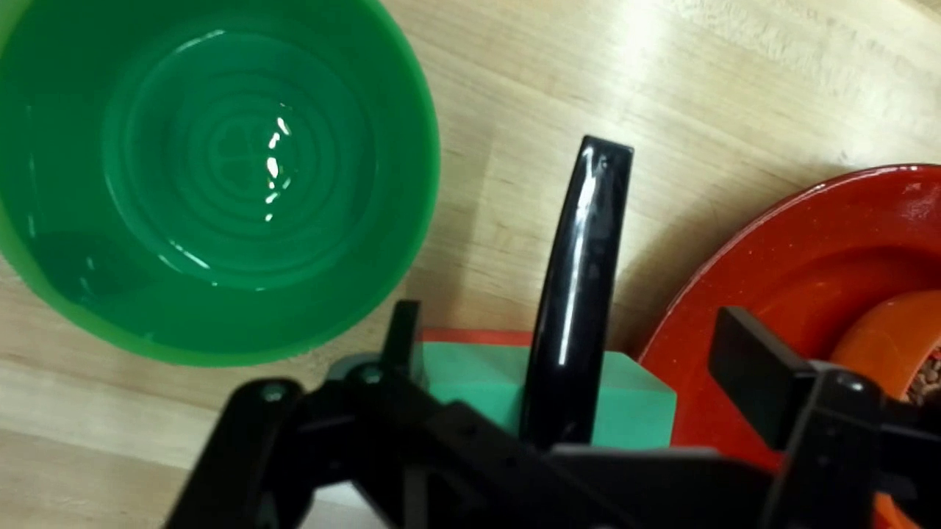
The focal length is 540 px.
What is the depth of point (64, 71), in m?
0.154
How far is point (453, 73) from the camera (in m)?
0.207
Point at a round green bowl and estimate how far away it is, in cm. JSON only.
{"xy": [220, 184], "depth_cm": 18.8}
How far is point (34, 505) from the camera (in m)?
0.209
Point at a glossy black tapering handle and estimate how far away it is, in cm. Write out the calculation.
Position in the image: (577, 278)
Edges: (542, 288), (611, 298)
Size in pixels = √((611 − 542)² + (298 − 288)²) = 70 px
Actual size ≈ 1.9 cm
Depth = focal length × actual size ÷ size in pixels = 540 × 1.9 ÷ 70 = 14.7 cm
